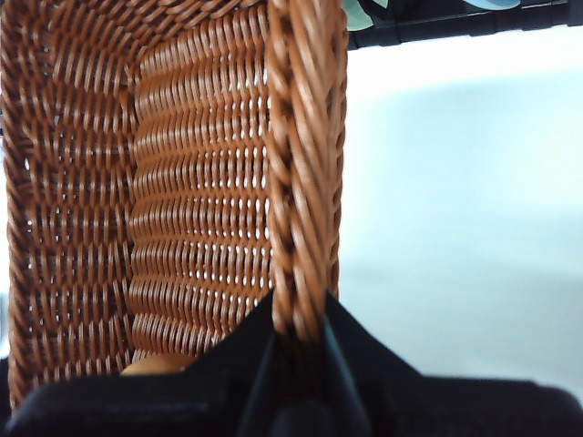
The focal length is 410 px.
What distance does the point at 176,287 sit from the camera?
0.724ft

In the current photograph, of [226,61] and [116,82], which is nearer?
[226,61]

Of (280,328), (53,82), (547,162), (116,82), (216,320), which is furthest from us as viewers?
(547,162)

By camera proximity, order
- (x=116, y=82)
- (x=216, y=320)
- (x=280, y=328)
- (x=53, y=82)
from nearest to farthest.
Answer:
(x=280, y=328) → (x=216, y=320) → (x=53, y=82) → (x=116, y=82)

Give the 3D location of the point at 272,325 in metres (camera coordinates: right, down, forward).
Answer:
(-0.006, 0.027, 0.102)

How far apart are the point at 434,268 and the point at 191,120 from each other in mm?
224

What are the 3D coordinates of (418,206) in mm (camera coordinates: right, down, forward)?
(106, -10, 365)

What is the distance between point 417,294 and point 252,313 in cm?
25.3

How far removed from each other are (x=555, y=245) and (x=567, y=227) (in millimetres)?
16

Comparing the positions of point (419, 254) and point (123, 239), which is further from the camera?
point (419, 254)

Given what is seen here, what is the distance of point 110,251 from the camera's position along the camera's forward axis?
0.244 meters

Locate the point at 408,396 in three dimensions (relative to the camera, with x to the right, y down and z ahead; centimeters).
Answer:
(1.5, 2.4, 5.5)

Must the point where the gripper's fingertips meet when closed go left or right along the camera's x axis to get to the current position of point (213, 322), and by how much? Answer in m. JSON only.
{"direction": "left", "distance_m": 0.043}

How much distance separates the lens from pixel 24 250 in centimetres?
21.6

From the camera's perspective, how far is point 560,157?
1.054 feet

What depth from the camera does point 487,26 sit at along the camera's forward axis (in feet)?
1.300

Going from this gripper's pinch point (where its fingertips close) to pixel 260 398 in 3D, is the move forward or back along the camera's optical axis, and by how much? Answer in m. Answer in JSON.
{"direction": "back", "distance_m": 0.041}

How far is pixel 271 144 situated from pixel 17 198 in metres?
0.177

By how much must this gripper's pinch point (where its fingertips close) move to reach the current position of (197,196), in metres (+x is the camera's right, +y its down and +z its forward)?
(-0.054, -0.041, 0.092)

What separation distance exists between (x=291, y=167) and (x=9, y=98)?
0.609 ft

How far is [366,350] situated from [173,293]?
15.5 centimetres

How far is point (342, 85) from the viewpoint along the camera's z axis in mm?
128

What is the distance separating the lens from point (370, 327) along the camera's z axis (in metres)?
0.342

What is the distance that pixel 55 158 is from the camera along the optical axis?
0.752 ft

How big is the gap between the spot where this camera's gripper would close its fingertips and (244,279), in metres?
0.075

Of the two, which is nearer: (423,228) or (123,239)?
(123,239)

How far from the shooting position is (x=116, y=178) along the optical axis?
0.815ft
